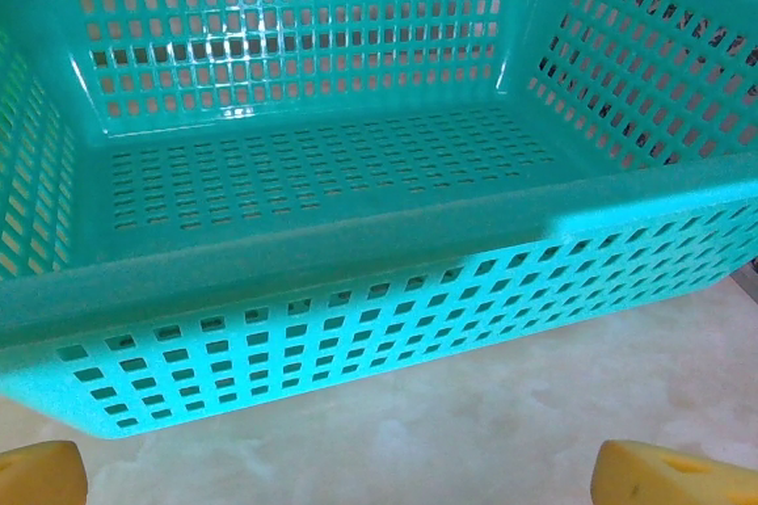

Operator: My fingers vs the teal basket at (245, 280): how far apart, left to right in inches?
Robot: left: 0.7
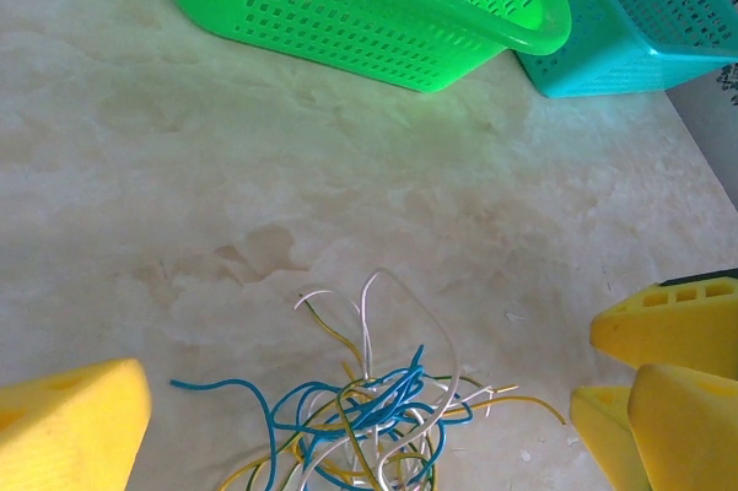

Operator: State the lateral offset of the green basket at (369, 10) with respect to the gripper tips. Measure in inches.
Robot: left: 0.4
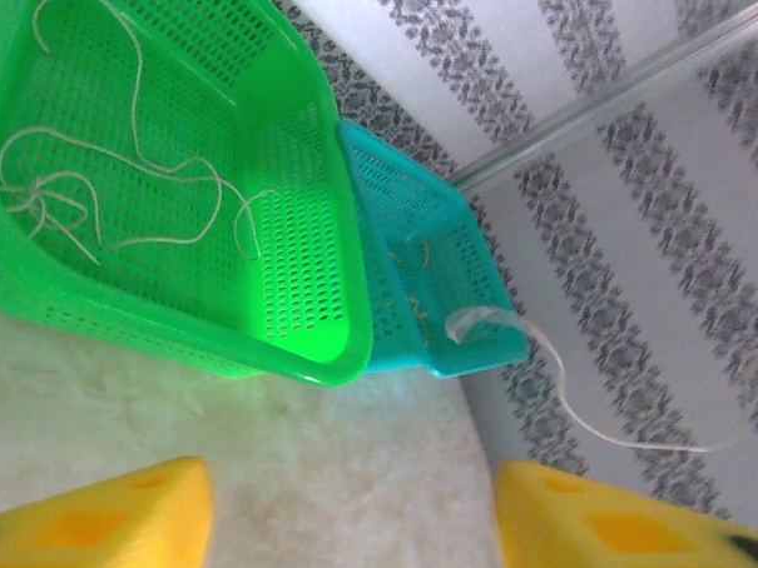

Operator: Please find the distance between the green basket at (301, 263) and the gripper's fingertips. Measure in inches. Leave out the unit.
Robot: 12.6
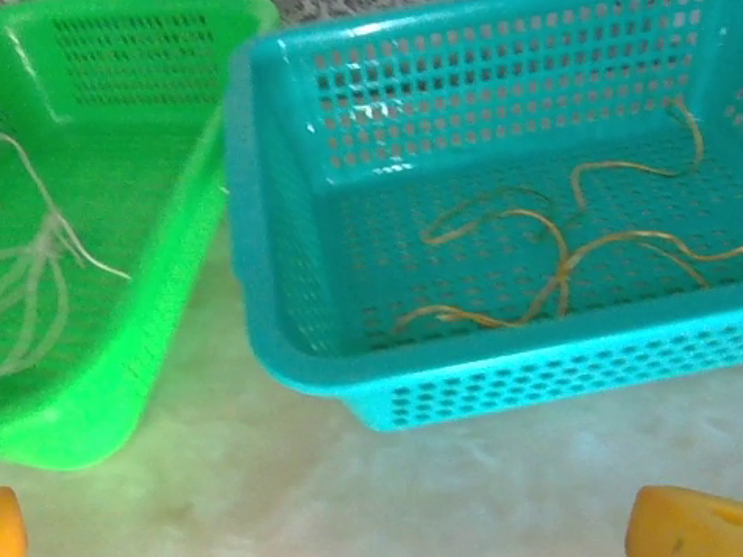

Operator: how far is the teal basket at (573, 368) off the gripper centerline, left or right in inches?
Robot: right: 4.2
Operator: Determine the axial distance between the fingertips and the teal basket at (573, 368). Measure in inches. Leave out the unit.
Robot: 6.0
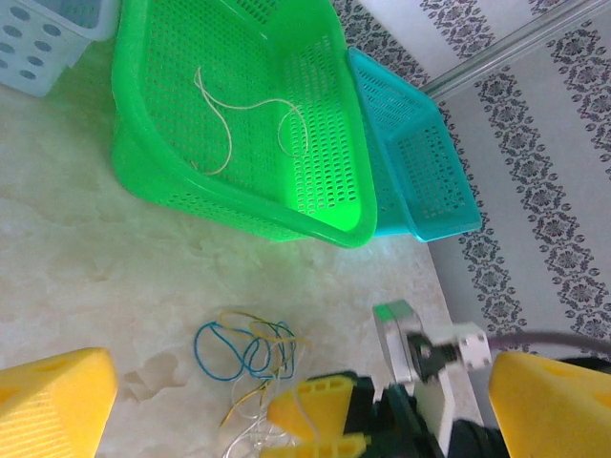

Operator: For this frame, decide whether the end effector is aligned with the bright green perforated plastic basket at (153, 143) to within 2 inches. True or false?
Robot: False
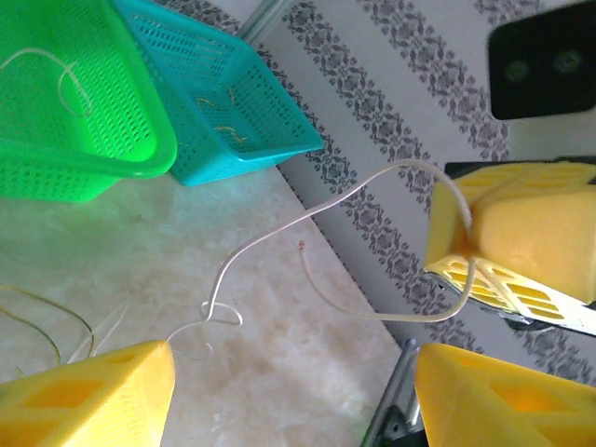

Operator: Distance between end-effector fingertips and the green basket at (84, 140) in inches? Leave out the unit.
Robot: 15.4
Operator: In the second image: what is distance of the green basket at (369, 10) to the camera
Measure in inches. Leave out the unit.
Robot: 9.9
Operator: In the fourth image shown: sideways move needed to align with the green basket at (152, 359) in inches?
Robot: left: 3.5
